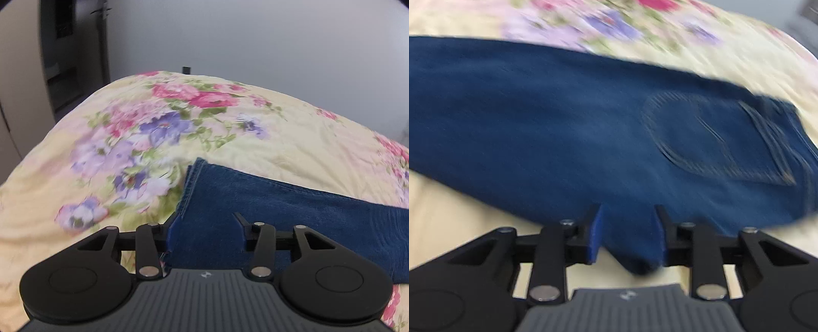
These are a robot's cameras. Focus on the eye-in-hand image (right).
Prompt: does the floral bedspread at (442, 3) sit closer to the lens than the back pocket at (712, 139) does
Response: No.

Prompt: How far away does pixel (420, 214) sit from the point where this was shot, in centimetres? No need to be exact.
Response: 20

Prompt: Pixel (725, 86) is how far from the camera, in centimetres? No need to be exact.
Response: 37

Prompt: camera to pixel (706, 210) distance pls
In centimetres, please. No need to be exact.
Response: 25

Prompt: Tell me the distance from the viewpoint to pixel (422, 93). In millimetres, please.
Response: 266

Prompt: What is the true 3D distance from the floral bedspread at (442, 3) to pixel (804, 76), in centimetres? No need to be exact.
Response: 78

